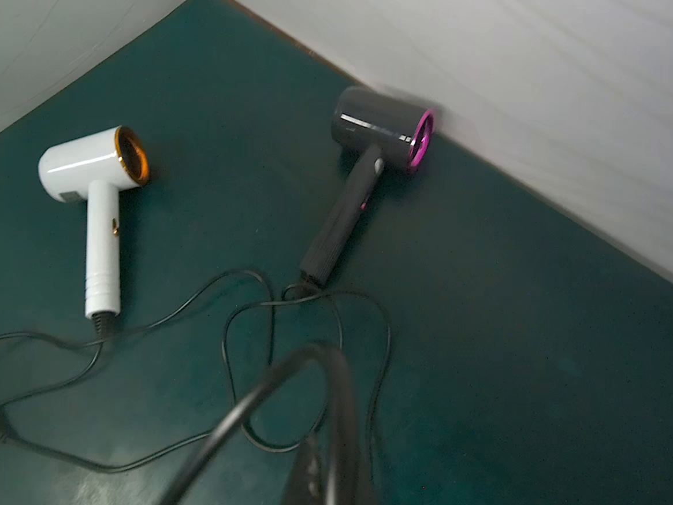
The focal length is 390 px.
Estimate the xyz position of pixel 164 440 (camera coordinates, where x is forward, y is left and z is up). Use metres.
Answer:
(0.398, 0.175, -0.178)

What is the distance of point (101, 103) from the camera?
2.099ft

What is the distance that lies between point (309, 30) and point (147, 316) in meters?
0.474

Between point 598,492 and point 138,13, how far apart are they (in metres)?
0.933

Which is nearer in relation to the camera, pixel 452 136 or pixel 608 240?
pixel 608 240

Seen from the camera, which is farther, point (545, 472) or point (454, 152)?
point (454, 152)

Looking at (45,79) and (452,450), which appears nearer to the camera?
(452,450)

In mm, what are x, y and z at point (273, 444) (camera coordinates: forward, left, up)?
(388, 62, -175)

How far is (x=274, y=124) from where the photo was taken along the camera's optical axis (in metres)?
0.576

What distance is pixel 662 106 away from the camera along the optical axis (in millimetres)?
336

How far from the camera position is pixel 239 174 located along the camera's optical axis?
0.541 metres

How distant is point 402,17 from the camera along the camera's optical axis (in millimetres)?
467

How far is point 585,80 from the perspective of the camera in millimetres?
366

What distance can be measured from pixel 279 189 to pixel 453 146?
24.0cm

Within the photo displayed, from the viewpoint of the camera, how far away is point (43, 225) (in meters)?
0.537

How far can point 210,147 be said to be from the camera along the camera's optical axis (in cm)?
57.0

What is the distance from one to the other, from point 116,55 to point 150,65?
8.3 cm
